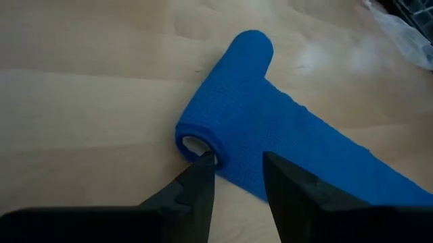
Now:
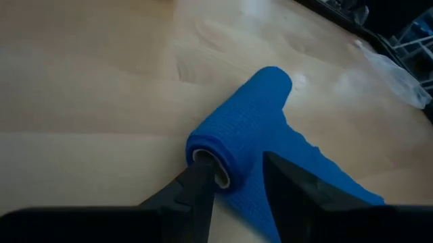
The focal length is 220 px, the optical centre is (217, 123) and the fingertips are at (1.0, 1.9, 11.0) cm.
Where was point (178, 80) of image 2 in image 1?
[175, 34]
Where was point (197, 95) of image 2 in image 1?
[193, 51]
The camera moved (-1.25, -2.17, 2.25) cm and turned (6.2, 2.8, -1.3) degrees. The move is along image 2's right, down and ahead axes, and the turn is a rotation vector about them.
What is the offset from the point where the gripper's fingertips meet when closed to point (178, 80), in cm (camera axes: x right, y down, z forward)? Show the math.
Match in image 1: (175, 34)
Lens distortion: small
Without the rotation = (175, 34) rotated by (-6.2, -2.8, 1.3) degrees = (167, 59)
Parallax in y = 59 - 80 = -21 px
Pixels from centre = 59 - 123 = -64 px
Depth = (focal length · move down - pixels from centre · move ahead) / parallax = (220 · (-2.17) - (-64) · 2.25) / (-21) = (-477.4 - (-144)) / (-21) = -333.4 / (-21) = 15.9 cm
Right of the camera = (x - centre x) · depth / focal length = (178 - 217) · 15.9 / 220 = -2.8 cm
Down from the camera = (y - centre y) · depth / focal length = (80 - 123) · 15.9 / 220 = -3.1 cm
From the fingertips = (right, down, depth) - fingertips = (-2.8, -3.1, 15.9) - (1.0, 1.9, 11.0) = (-3.8, -5.0, 4.9) cm
Between the fingers? no
